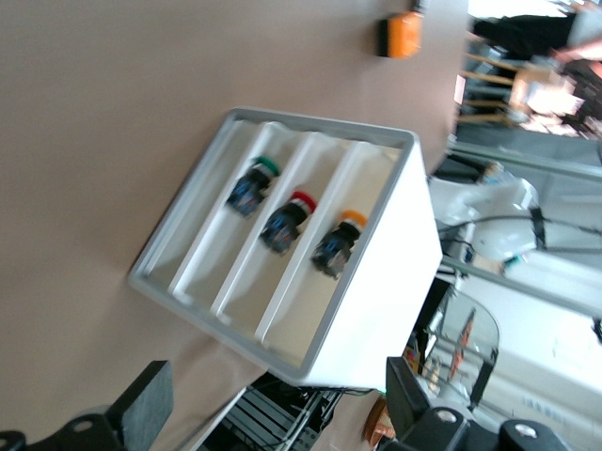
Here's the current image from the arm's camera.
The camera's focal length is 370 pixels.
| remaining stroke from the fingertips to the orange-capped button at (340, 239) | 25.6 cm |
| finger alignment to the orange-capped button at (340, 239) | right 5.2 cm, up 2.9 cm |
| end effector tip to the red-capped at (287, 217) distance | 27.9 cm |
